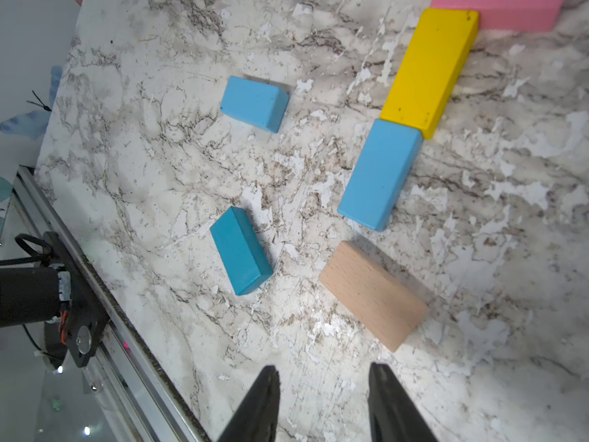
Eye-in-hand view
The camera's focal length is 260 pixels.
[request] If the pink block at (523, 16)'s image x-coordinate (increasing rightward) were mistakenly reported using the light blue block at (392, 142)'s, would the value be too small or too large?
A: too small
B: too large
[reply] A
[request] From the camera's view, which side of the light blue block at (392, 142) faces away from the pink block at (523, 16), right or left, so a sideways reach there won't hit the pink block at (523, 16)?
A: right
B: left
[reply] B
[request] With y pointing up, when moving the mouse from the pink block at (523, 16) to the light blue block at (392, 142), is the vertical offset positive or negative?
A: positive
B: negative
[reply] B
